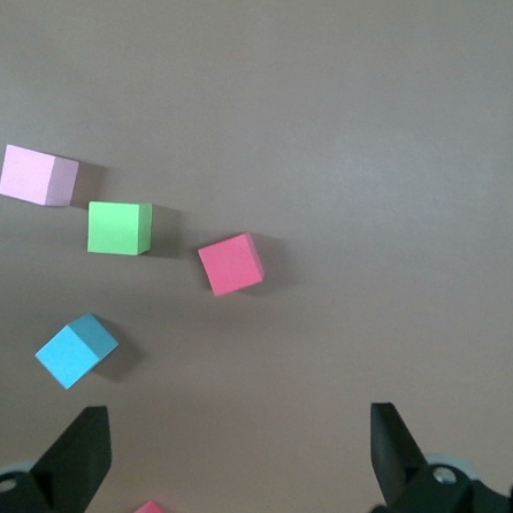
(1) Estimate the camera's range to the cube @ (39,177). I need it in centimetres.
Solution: Somewhere near 52 cm.
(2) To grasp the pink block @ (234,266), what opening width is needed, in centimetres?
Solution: Something like 6 cm.
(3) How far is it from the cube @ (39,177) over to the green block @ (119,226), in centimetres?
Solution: My estimate is 11 cm.
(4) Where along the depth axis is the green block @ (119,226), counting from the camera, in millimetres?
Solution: About 524 mm.
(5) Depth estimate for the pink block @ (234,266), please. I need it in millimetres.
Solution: It's roughly 517 mm from the lens.
